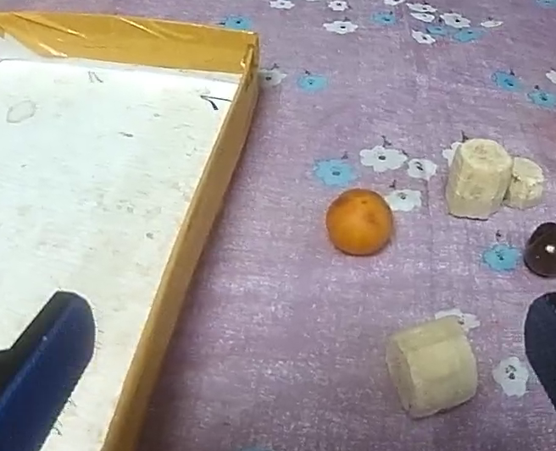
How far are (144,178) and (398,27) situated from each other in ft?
0.809

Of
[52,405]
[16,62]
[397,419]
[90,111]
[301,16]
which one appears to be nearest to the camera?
[52,405]

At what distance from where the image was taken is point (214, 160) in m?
0.241

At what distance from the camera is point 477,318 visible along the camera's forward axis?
224 mm

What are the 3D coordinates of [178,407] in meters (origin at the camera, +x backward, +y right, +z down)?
(-0.200, -0.040, 0.075)

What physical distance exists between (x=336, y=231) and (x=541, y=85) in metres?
0.224

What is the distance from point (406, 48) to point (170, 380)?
11.55 inches

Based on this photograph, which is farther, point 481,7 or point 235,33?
point 481,7

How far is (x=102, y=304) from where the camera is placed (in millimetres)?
229

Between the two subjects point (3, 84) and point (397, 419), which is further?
point (3, 84)

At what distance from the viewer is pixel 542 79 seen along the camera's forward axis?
13.65 inches

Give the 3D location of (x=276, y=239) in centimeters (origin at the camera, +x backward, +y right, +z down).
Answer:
(-25.7, -0.1, 0.7)

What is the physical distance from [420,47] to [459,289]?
217mm

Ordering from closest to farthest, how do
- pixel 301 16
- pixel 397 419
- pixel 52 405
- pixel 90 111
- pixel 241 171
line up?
pixel 52 405, pixel 397 419, pixel 241 171, pixel 90 111, pixel 301 16

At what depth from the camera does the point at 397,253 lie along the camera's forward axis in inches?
9.84

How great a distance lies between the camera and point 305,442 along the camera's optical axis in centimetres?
19.1

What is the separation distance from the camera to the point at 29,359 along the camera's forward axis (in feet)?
0.283

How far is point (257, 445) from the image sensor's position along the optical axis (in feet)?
0.624

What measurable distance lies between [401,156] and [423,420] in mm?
157

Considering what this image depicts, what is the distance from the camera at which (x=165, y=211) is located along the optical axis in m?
0.268

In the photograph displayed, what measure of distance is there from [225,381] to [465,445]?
0.329 feet

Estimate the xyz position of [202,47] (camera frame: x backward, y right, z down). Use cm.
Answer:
(-32.6, -5.0, -11.6)

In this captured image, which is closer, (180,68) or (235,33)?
(235,33)
